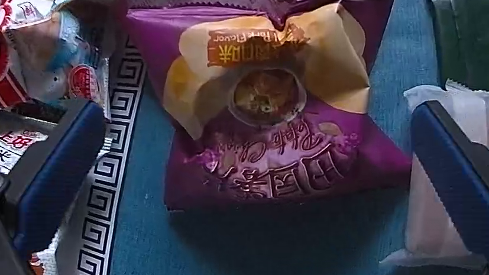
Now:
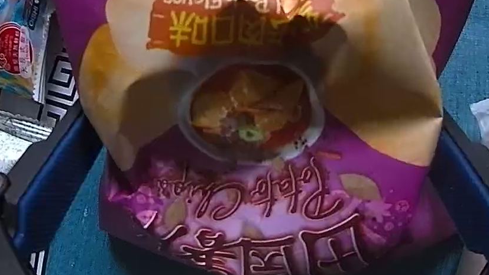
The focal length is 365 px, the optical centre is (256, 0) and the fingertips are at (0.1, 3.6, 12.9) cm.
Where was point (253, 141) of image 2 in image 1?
[268, 112]
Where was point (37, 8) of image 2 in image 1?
[98, 54]
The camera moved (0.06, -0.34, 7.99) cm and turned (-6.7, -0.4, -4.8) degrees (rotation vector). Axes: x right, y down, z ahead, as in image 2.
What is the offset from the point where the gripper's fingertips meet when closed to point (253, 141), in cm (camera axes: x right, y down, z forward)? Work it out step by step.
Match in image 1: (268, 112)
Lens distortion: small
Corrected for the turn = (268, 112) rotated by (6.7, 0.4, 4.8) degrees = (263, 67)
Shift in y = 67 - 141 = -74 px
Pixels from centre = 67 - 0 = 67 px
Depth = (focal length · move down - pixels from centre · move ahead) / shift = (365 · (-0.34) - 67 · 7.99) / (-74) = (-124.1 - 535.33) / (-74) = -659.43 / (-74) = 8.9 cm
Right of the camera ≈ -0.1 cm
Down from the camera ≈ 3.6 cm
Offset = (right, down, depth) - fingertips = (-0.1, 3.6, 8.9) - (0.1, 3.6, 12.9) = (-0.2, 0.0, -4.0) cm
If I closed now, would that point be between the fingertips? maybe
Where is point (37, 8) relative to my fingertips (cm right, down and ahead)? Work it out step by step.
Match in image 1: (98, 54)
Lens distortion: too large to triangulate
Depth ≈ 15.8 cm
Right of the camera ≈ -10.9 cm
Down from the camera ≈ 0.4 cm
Offset = (right, down, depth) - fingertips = (-10.9, 0.4, 15.8) - (0.1, 3.6, 12.9) = (-11.0, -3.2, 2.9) cm
If I closed now, would that point be between the fingertips? no
